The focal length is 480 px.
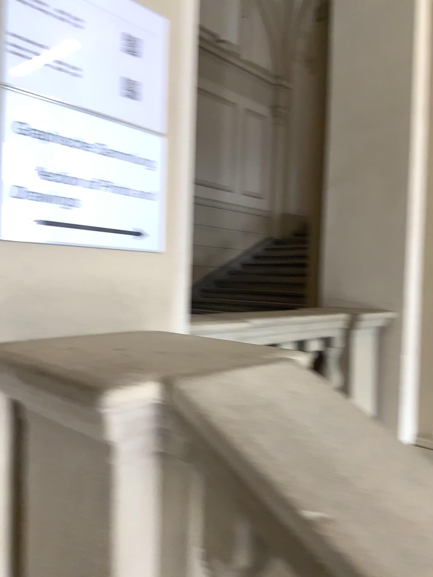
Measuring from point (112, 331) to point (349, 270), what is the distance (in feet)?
6.95

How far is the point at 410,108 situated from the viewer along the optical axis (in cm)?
285

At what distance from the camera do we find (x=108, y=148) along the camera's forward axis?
1107 millimetres

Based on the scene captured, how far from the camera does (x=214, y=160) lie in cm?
129

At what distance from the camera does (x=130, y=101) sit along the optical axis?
115 centimetres

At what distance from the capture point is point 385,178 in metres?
2.98

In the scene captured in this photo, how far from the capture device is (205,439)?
58 centimetres

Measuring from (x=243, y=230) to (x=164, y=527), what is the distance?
0.94 meters

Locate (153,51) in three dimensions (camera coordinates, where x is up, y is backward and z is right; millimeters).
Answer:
(653, -1363, -176)

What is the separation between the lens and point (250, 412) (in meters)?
0.60

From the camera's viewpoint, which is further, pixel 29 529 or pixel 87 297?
pixel 87 297

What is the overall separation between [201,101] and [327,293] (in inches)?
79.2

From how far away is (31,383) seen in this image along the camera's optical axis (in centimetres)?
66

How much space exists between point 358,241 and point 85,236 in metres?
2.17

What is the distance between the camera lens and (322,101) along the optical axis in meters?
3.04

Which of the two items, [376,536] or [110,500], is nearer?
[376,536]

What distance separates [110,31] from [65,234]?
1.68ft

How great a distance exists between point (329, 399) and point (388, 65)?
2824 mm

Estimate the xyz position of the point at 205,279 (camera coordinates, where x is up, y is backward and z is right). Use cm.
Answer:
(1, -132, -3)

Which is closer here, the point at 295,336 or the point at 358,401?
the point at 295,336

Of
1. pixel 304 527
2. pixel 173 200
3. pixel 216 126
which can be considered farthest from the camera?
pixel 216 126

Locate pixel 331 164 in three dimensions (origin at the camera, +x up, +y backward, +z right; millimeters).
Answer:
(732, -2992, 721)

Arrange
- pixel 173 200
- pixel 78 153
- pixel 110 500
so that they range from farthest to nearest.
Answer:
pixel 173 200 → pixel 78 153 → pixel 110 500
